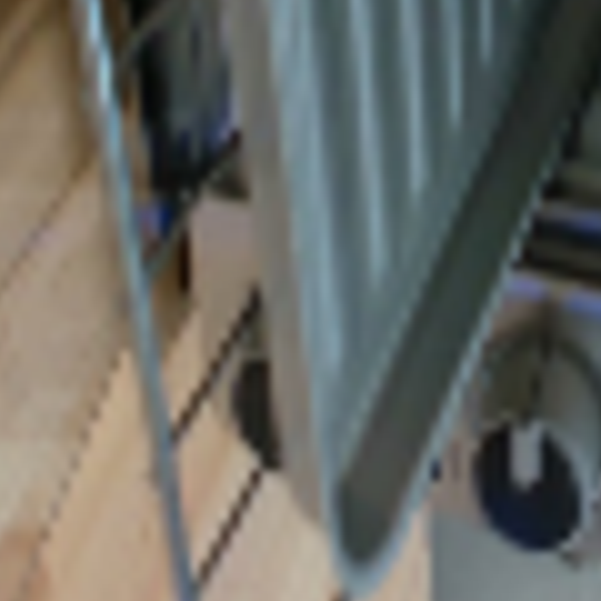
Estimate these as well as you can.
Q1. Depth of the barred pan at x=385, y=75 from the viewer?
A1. 0.247 m, roughly.

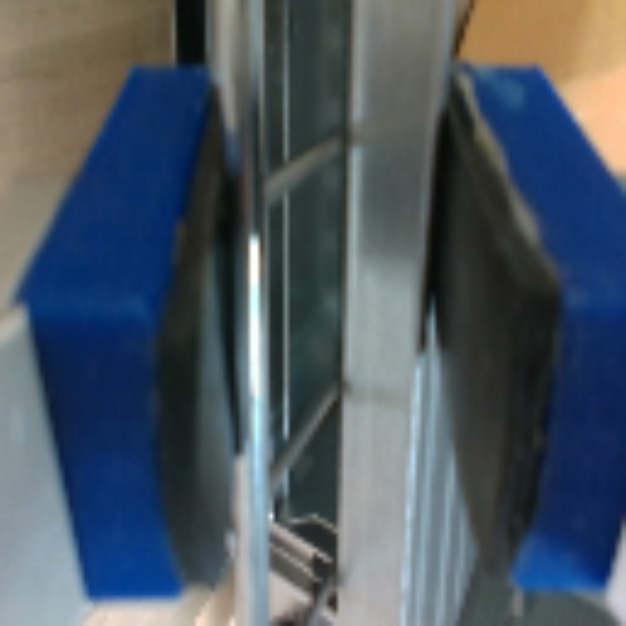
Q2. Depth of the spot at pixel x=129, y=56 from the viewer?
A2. 0.202 m, roughly.

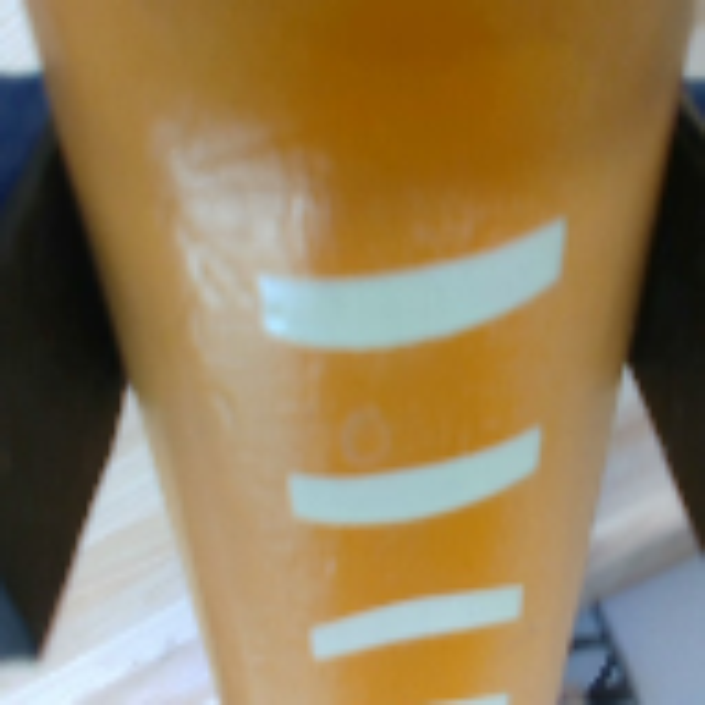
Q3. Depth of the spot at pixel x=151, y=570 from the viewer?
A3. 0.391 m, roughly.

